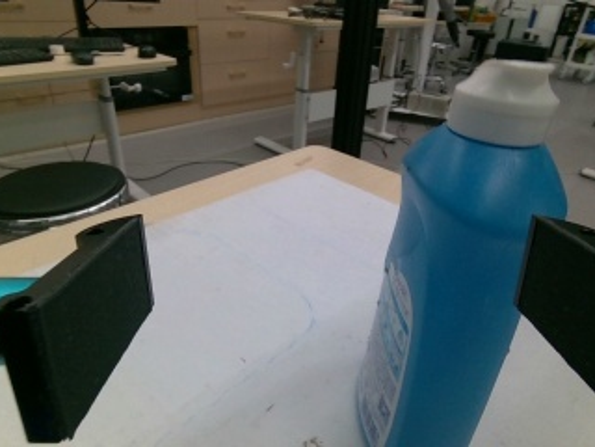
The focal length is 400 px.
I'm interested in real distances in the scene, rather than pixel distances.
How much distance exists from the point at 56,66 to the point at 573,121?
301.3cm

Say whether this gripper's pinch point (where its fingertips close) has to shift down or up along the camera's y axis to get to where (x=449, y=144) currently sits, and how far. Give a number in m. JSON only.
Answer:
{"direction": "up", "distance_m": 0.034}

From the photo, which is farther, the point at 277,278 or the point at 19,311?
the point at 277,278

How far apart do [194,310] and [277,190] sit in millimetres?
214

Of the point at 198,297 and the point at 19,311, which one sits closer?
the point at 19,311

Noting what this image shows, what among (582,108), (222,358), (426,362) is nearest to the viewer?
(426,362)

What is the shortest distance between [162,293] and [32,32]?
1.82m

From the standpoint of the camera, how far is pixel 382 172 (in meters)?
0.57

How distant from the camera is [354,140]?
4.086 ft

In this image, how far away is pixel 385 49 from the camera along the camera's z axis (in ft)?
6.91

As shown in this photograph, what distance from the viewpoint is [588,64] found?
2.97 m

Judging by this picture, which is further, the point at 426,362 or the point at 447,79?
the point at 447,79

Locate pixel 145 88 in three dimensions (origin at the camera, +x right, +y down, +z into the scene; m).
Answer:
(-0.776, -0.691, 2.049)

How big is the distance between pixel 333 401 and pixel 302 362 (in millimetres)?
34

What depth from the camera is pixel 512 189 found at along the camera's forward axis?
0.425 feet

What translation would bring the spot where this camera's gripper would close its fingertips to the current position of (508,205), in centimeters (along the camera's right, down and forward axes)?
(5.7, -1.2, 1.6)

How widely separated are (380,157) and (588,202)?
95.1 centimetres

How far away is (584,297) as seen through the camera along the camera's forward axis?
79 mm

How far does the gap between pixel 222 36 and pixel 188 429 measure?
2.30 m

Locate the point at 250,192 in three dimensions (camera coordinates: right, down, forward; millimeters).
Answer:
(-55, -35, 467)

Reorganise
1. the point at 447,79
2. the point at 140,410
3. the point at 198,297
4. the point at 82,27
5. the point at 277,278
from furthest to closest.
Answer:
the point at 447,79, the point at 82,27, the point at 277,278, the point at 198,297, the point at 140,410

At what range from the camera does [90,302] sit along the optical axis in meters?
0.07

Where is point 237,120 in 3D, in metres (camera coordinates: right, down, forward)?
(-0.368, -0.630, 2.453)

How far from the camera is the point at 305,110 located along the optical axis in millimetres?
1791

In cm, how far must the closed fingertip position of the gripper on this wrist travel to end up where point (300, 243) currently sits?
27.5

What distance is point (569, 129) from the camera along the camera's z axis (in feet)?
8.35

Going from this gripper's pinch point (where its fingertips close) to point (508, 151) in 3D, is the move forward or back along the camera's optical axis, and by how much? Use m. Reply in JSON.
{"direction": "forward", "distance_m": 0.019}
